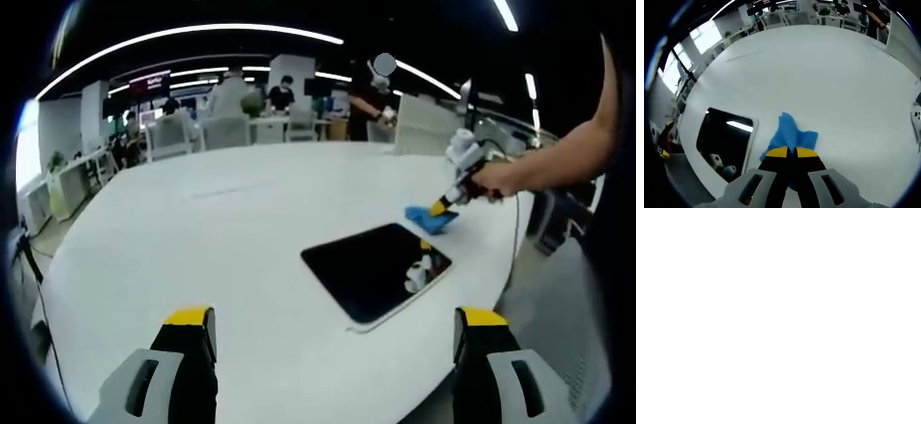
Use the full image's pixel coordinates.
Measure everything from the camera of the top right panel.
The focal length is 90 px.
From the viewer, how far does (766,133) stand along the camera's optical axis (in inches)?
6.29

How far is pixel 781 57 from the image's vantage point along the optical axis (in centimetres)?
28.6

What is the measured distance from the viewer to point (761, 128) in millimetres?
166

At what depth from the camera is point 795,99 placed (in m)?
0.185

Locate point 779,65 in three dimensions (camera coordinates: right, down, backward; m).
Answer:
(-0.025, -0.126, -0.261)

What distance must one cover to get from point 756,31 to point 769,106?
14.482 ft

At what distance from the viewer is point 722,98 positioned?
0.242 meters

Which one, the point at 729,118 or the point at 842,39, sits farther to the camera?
the point at 842,39

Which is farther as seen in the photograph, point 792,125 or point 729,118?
point 729,118

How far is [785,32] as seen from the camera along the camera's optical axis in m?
0.487

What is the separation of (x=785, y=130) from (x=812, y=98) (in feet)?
0.304

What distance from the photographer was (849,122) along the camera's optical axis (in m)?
0.138

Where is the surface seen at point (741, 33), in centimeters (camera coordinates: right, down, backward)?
(-201.9, -317.7, -269.5)

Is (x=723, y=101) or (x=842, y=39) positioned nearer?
(x=723, y=101)

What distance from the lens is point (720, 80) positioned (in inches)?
12.39

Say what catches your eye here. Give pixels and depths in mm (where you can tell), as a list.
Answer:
- blue cleaning cloth [791,134]: 117 mm
- thin cable [743,55]
- white table [825,73]: 209 mm

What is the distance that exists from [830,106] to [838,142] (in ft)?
0.230

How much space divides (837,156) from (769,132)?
12.7 cm
